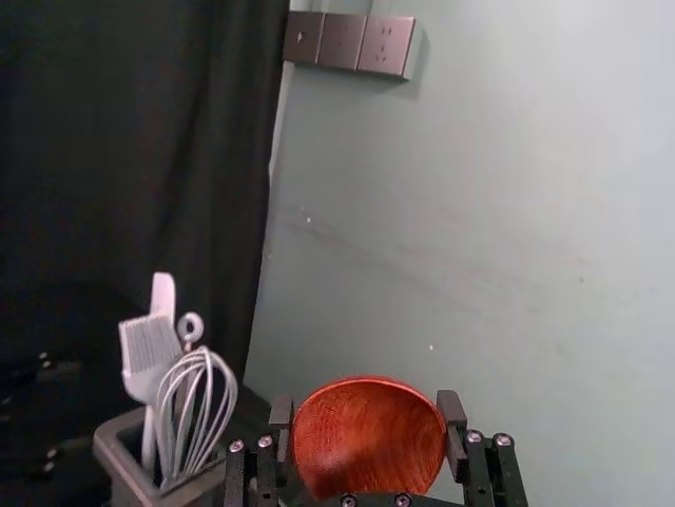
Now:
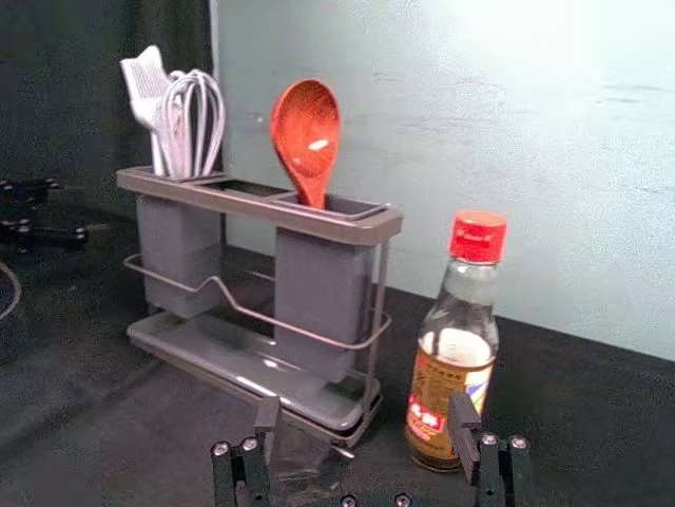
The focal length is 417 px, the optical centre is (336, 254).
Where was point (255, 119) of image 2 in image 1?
[304, 218]
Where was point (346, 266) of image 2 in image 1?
out of view
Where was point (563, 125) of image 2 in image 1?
[658, 324]
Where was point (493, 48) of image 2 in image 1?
[584, 216]
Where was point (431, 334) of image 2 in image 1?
out of view
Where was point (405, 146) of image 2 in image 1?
[461, 292]
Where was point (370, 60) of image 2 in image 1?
[438, 193]
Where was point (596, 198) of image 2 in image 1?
out of view
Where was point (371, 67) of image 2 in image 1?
[438, 199]
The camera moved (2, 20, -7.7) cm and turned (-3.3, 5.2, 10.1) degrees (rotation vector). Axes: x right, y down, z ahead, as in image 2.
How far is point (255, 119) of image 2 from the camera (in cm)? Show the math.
Same point in image 1: (304, 218)
Lens distortion: small
Without the rotation = (304, 218) rotated by (3.3, -5.2, -10.1) degrees = (257, 203)
Shift in y = 203 − 119 = 84 px
Pixels from centre = 203 − 254 = -51 px
Depth = (focal length × move down − pixels from centre × move ahead) / shift = (417 × 20 − (-51) × (-7.7)) / 84 = (8340 − 392.7) / 84 = 7947.3 / 84 = 94.6 cm
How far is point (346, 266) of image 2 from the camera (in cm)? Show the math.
Same point in image 1: out of view, so can't triangulate
Depth by eye ≈ 25.6 cm
